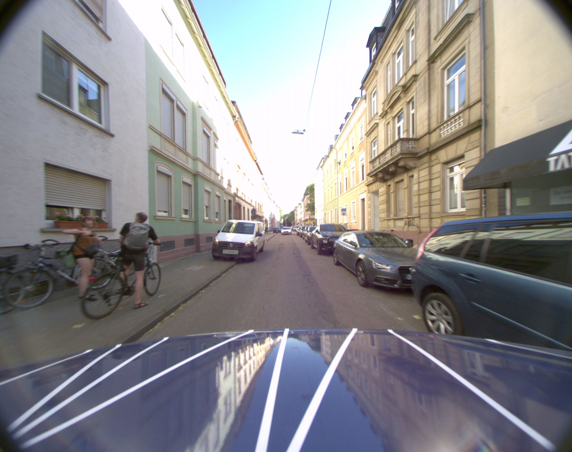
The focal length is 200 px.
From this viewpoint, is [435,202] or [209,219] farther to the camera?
[209,219]

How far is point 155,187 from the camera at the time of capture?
7.97 m

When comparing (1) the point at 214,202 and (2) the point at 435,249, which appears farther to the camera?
(1) the point at 214,202

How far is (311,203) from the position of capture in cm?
4864

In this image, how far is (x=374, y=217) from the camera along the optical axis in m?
15.6

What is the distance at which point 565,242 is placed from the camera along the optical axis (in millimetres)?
1582

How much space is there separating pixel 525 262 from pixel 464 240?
2.19ft

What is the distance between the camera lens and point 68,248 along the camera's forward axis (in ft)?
13.0

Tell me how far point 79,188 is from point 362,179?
17607 millimetres

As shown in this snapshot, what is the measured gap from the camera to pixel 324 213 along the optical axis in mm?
35262

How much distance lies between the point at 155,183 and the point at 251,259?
4.89 m

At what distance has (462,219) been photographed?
7394 millimetres

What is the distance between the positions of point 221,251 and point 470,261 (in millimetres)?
7796

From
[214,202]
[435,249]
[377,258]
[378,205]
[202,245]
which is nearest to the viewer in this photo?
[435,249]

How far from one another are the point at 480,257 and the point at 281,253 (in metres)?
10.4

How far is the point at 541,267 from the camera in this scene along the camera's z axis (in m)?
1.66

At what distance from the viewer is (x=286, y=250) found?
13537 mm

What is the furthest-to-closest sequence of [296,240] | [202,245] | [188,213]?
[296,240] → [202,245] → [188,213]

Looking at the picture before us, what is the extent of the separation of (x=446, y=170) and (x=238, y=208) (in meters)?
17.9

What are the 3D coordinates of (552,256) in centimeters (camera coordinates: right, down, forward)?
(219, 23, 165)

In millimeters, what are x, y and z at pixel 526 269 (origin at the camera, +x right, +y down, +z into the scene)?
(2118, 362, 1775)

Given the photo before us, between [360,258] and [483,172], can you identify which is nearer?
[360,258]

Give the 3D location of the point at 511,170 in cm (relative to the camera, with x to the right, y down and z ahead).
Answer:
(530, -138, 475)
